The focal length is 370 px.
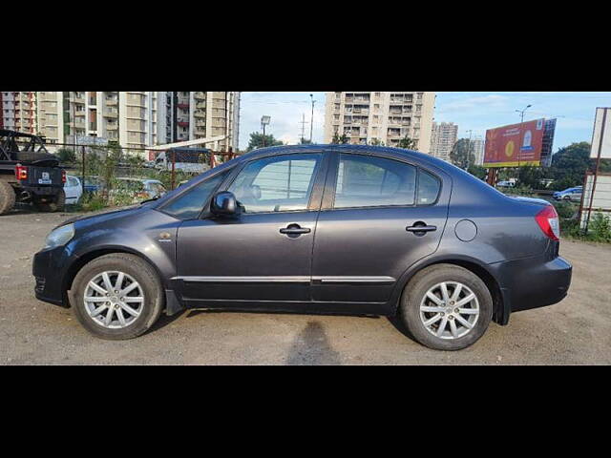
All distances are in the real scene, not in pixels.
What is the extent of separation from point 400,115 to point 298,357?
81.7 metres

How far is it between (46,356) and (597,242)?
1080 cm

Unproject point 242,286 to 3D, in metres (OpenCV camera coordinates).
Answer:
(-0.53, 0.48, 3.09)

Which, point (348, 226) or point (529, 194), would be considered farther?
point (529, 194)

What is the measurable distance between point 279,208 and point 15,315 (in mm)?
2818

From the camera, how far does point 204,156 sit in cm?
1199

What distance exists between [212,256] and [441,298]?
194 centimetres

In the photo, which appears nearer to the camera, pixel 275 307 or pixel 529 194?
pixel 275 307

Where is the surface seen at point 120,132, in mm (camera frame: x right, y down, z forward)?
(-32986, -17302, 65750)

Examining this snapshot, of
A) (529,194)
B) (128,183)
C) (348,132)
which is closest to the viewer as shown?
(128,183)

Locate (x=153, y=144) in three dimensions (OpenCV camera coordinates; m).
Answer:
(-29.18, -16.19, 70.56)

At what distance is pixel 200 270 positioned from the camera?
10.1 feet

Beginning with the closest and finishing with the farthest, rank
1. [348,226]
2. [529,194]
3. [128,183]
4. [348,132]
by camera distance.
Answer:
[348,226] → [128,183] → [529,194] → [348,132]

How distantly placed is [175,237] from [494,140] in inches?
2051

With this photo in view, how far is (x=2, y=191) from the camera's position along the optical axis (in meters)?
9.19

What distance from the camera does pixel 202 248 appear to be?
10.0ft

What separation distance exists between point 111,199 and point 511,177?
4885 cm

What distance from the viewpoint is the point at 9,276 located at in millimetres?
4770

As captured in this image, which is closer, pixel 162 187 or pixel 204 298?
pixel 204 298

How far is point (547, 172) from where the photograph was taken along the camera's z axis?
5512 cm

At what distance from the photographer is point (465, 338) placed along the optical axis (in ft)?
10.0

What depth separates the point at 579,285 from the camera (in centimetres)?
514

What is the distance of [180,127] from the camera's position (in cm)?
7956
